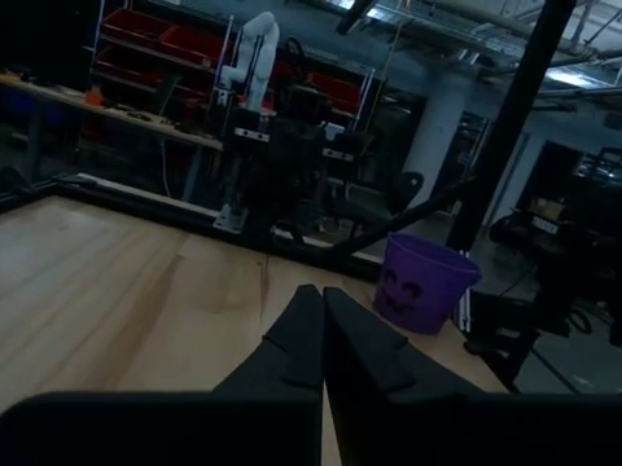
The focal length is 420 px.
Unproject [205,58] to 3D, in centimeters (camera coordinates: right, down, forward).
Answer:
(-101.6, -166.9, 397.5)

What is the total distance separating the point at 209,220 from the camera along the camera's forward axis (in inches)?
31.33

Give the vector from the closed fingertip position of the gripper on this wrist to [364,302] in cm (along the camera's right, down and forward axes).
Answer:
(8.2, 9.2, 57.5)

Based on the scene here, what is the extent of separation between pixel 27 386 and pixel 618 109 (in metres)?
6.590

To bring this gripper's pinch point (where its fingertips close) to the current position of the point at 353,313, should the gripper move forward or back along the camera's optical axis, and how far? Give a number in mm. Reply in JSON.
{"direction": "back", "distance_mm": 20}

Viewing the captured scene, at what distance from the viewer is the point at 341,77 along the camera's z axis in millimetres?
5237

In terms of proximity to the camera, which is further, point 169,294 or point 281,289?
point 281,289

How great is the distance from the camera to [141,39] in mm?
3899

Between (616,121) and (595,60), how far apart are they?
877 millimetres

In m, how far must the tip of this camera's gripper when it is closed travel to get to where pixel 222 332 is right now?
0.378

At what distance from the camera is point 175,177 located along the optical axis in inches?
129.74

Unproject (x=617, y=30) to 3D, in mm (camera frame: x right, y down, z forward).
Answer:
(3317, -2199, 4712)

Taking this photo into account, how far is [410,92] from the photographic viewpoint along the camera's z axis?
5.443 meters

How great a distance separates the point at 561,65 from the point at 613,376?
3.633m

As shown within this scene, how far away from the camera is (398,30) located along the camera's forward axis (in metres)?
5.172

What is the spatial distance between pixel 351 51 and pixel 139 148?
3.141 m

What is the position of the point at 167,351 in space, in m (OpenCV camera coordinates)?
(-0.139, 0.115, 0.398)

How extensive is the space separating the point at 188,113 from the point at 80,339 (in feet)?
10.778

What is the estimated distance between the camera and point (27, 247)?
50.1 centimetres

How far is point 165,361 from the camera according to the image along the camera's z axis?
15.03 inches

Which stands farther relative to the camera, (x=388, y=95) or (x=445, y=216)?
(x=388, y=95)

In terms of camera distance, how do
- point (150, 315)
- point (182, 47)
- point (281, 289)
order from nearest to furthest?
1. point (150, 315)
2. point (281, 289)
3. point (182, 47)

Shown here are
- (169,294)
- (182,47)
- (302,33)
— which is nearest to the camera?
(169,294)

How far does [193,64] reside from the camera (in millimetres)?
3927

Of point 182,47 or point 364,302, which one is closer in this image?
point 364,302

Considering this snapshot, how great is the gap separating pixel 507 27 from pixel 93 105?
173.40 inches

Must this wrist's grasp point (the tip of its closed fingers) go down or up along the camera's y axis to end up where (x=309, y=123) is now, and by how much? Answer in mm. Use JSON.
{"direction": "up", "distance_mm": 178}
